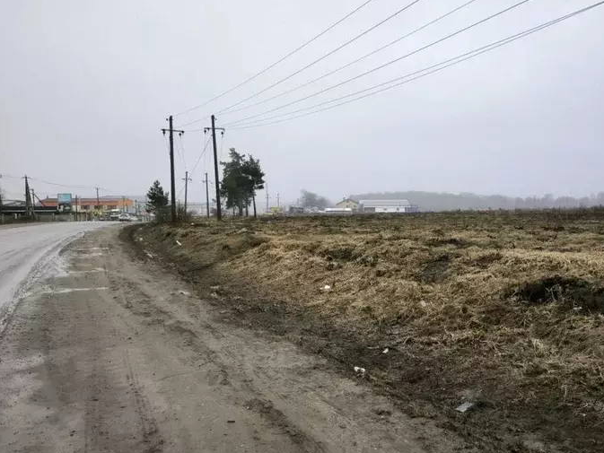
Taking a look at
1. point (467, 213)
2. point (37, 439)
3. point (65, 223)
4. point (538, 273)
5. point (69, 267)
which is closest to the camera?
point (37, 439)

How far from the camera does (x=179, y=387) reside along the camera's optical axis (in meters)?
5.03

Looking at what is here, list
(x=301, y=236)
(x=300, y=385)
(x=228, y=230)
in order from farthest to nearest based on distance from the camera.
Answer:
(x=228, y=230)
(x=301, y=236)
(x=300, y=385)

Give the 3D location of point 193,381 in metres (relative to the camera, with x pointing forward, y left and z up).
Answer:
(5.19, 1.12, -1.62)

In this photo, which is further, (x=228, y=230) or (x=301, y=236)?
(x=228, y=230)

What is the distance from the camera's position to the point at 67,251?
1910 cm

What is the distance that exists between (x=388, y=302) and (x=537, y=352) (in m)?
2.86

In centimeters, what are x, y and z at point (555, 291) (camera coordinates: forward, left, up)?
(634, -339, -88)

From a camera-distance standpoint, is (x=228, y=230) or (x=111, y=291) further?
(x=228, y=230)

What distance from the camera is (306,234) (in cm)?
1922

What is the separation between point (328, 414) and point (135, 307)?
5.63 meters

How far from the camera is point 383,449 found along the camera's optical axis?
3671 millimetres

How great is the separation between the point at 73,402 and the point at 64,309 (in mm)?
4509

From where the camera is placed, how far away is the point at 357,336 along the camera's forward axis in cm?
685

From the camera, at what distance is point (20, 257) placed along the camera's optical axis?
16.7 m

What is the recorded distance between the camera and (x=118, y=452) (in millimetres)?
3681

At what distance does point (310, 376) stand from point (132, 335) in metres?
2.98

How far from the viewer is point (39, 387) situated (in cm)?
508

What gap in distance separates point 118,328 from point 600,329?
6.36 m

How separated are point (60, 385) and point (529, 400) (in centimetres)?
460

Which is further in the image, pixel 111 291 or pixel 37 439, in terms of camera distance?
pixel 111 291

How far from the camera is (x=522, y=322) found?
5936 mm

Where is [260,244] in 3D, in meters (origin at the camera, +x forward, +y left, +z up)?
(15.12, 1.21, -0.57)
